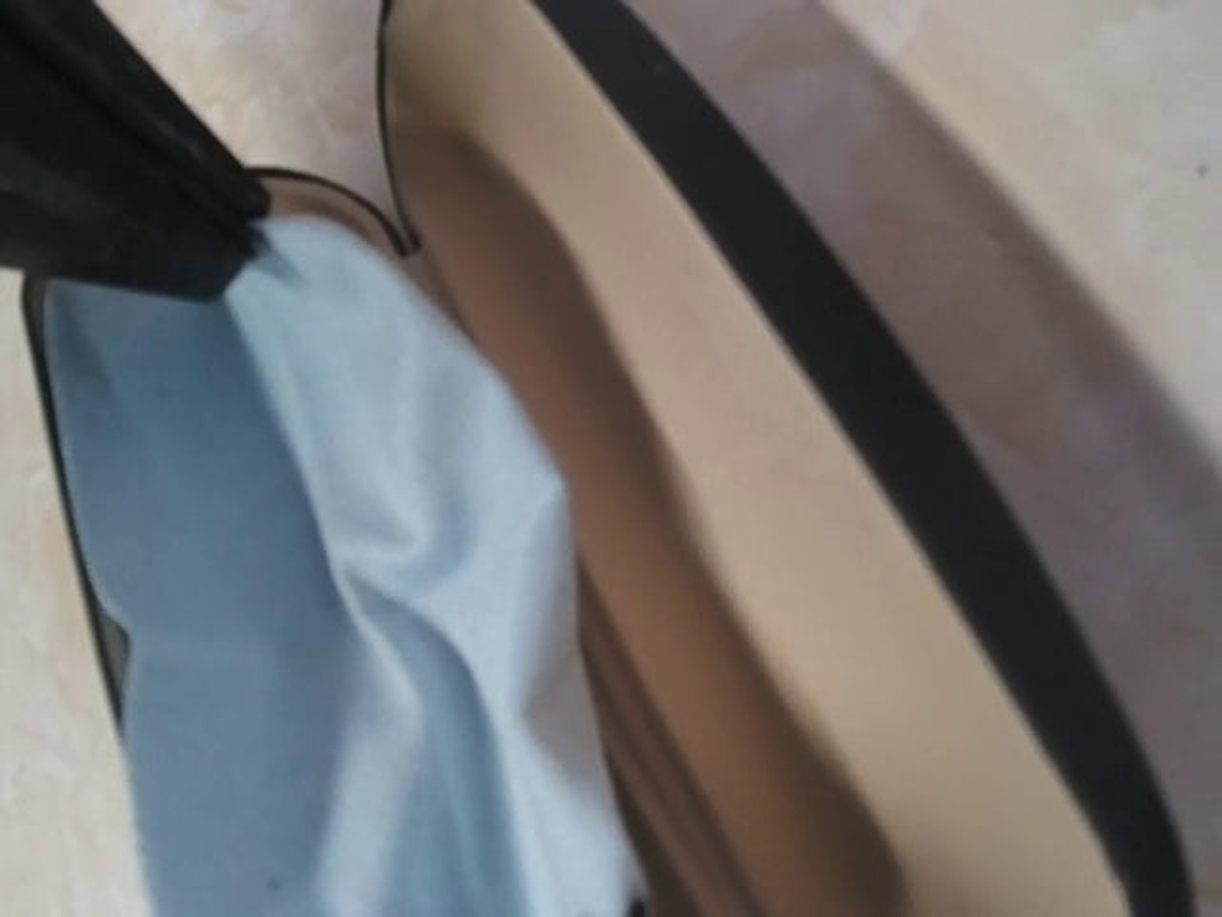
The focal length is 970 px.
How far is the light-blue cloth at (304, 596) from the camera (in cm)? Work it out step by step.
Actual span ~ 5.3 cm
Opposite edges: (128, 630), (569, 546)
Apparent span = sqrt((569 - 128)**2 + (630 - 546)**2) = 449 px
Distance from the camera = focal length * actual span / apparent span = 970 * 5.3 / 449 = 11.4 cm
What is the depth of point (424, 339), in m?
0.117
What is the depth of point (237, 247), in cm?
11.7
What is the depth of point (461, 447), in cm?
11.8
